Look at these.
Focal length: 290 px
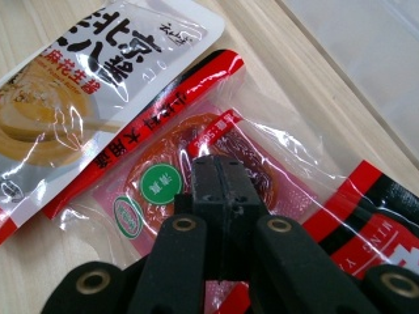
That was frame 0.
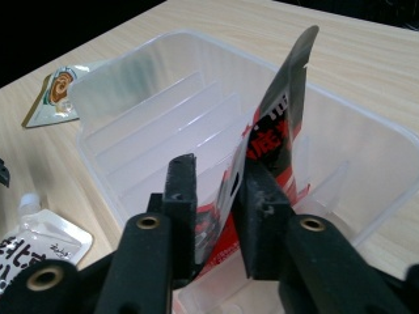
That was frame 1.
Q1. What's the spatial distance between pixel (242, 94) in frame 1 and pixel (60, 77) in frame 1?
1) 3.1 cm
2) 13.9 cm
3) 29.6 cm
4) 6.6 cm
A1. 3

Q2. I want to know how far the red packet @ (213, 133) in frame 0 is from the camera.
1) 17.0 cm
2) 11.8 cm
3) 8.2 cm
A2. 2

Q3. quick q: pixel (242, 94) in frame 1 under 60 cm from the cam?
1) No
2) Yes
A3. 2

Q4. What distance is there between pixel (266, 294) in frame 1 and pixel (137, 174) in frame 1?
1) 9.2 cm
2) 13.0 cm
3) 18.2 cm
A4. 2

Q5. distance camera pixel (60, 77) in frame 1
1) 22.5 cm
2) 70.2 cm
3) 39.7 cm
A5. 3

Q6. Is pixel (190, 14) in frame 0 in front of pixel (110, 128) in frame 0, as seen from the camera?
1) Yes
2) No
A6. 2

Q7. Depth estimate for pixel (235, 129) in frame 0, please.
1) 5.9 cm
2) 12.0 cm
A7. 2

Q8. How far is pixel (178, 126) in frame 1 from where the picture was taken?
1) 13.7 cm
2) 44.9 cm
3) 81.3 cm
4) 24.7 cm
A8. 4

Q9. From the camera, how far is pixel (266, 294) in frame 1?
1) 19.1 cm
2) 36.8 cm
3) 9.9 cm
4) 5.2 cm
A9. 1

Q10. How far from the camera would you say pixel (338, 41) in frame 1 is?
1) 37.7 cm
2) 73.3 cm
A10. 1

